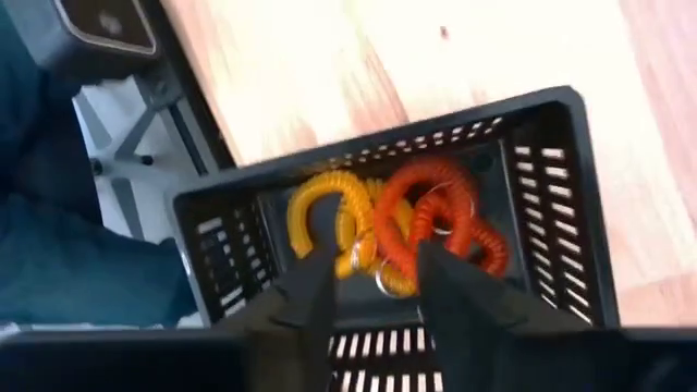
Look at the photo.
For the log: distance between the surface at [456, 313] and the small black basket located at [550, 219], in mm? A rough figure will do. -> 85
Please tell me the depth of the small black basket located at [550, 219] as seen from the camera. Use mm. A rough figure will do. -> 138
How much distance separates the camera from the surface at [651, 84], in mm? A rough figure will do. -> 156
how far away is the surface at [456, 313] from the camera in this shot
Use mm. A rough figure will do. -> 76
Distance, the surface at [459, 210] to the surface at [651, 84], in mm? A rough figure will do. -> 102
Compute the depth of the surface at [459, 210] in camera coordinates. Use mm. A rough figure will do. -> 160
